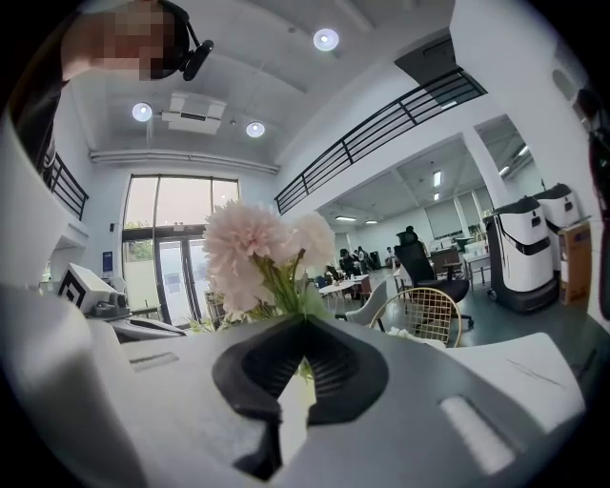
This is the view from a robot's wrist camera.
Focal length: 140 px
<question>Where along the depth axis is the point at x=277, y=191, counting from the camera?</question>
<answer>514.7 cm</answer>
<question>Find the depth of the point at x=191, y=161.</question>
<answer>340.0 cm</answer>
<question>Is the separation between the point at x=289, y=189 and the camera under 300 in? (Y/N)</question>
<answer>Y</answer>
